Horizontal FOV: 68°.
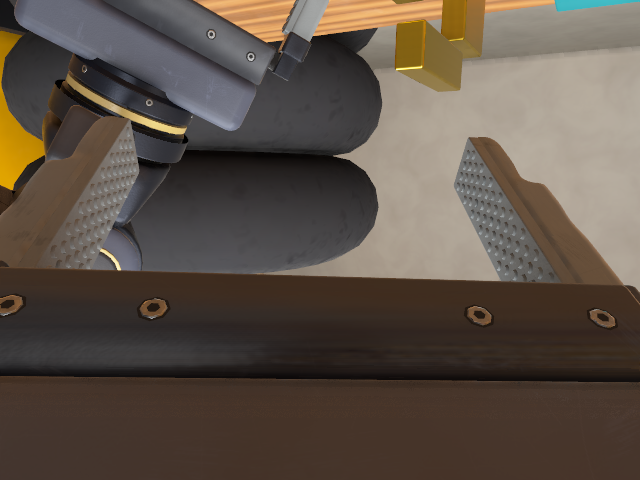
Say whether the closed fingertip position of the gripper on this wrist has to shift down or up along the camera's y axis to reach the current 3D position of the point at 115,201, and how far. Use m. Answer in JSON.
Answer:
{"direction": "down", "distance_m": 0.018}

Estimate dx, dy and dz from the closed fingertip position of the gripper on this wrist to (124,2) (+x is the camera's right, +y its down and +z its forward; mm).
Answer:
(-83, -79, 54)

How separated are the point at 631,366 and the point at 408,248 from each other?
5254 millimetres

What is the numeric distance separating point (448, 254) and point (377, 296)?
16.839ft

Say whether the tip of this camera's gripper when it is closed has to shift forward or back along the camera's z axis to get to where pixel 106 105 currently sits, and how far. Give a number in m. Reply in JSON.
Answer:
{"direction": "forward", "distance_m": 0.061}

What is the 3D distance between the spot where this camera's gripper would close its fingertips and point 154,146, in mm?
109

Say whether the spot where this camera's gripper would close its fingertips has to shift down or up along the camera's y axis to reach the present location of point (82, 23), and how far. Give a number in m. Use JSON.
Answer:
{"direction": "up", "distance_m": 0.069}

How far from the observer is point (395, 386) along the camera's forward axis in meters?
0.063

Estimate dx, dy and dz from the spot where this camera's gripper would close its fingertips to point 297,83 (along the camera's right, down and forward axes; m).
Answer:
(-0.049, -0.352, 0.990)

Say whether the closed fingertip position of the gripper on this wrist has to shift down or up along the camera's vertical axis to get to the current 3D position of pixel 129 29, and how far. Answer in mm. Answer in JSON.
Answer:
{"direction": "up", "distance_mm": 68}

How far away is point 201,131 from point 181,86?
3.125ft

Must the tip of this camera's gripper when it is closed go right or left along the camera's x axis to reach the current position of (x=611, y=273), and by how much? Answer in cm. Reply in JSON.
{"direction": "right", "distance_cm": 7.2}

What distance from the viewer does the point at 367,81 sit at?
4.475 ft

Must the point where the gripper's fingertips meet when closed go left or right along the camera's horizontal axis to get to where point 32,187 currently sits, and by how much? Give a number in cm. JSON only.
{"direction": "left", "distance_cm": 6.4}

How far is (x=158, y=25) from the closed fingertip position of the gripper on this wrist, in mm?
116

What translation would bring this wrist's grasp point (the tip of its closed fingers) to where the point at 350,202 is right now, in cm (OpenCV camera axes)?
(9.3, -7.8, 118.5)

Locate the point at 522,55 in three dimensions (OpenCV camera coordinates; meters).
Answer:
(1.894, -1.726, 4.415)

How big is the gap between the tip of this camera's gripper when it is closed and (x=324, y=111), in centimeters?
110.9

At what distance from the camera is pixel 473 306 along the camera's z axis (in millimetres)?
77

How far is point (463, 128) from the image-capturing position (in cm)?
478.6
